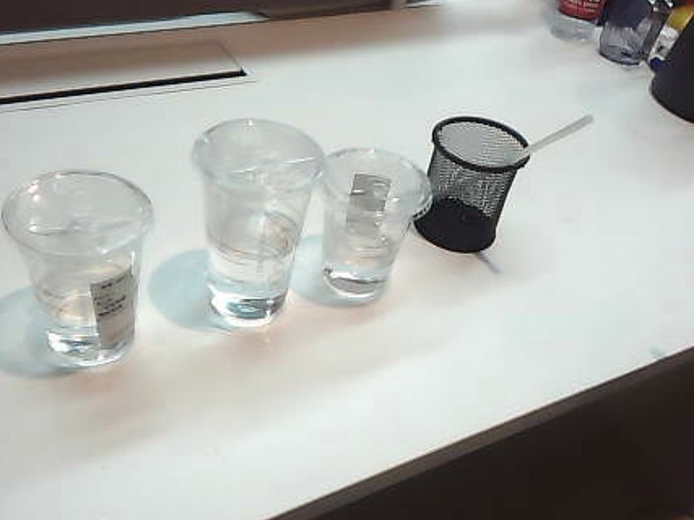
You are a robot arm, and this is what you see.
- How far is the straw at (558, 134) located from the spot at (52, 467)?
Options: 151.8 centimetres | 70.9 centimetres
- 70.9 centimetres
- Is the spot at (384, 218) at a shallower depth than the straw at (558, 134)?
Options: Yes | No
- Yes
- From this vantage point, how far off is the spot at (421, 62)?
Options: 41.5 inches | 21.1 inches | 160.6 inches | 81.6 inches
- 41.5 inches
